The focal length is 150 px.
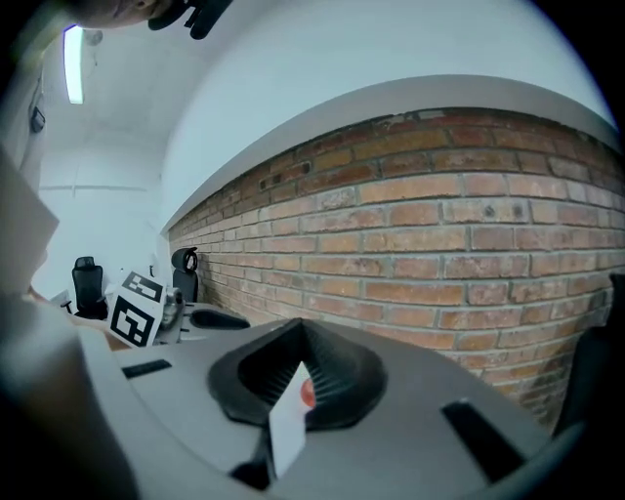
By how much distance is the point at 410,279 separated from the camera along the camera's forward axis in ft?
0.938

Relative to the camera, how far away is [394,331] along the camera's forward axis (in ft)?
0.999

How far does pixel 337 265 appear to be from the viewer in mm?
377

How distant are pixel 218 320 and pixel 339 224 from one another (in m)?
0.336

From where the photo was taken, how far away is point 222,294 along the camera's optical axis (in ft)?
2.390

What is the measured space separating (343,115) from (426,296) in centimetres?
43.3

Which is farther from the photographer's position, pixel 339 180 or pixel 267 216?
pixel 267 216

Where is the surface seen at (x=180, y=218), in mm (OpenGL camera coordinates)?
(-1120, 260, -1004)

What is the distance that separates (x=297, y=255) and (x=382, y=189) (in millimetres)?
291

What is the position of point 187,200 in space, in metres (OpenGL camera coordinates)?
(-0.677, 0.263, -0.650)

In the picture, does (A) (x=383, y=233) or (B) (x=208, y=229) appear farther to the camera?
(B) (x=208, y=229)

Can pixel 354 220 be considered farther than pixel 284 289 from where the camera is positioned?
No

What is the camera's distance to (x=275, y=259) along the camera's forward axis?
1.603ft

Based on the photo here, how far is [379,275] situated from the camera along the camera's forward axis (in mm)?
323

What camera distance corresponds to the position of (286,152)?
433mm

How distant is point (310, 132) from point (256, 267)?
478 mm

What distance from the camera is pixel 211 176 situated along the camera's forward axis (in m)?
0.462

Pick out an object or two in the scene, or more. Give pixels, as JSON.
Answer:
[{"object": "apple", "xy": [308, 394]}]
